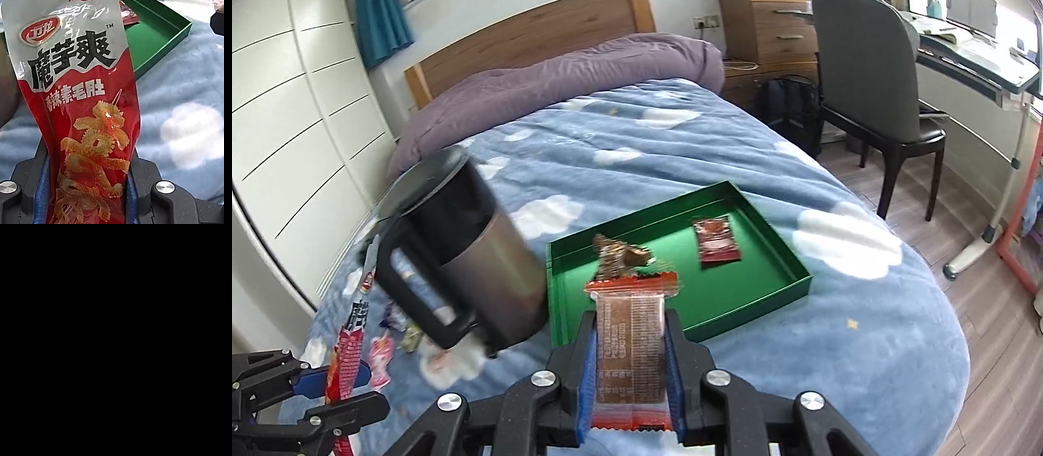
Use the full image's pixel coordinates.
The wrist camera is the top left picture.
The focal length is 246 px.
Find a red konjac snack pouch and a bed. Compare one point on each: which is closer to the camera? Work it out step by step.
Red konjac snack pouch: pixel (79, 104), depth ≈ 9.9 cm
Bed: pixel (202, 88), depth ≈ 37.0 cm
Depths: 9.9 < 37.0
Closer to the camera: red konjac snack pouch
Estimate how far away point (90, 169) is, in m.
0.092
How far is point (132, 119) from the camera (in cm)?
9.6
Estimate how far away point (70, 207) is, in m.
0.091
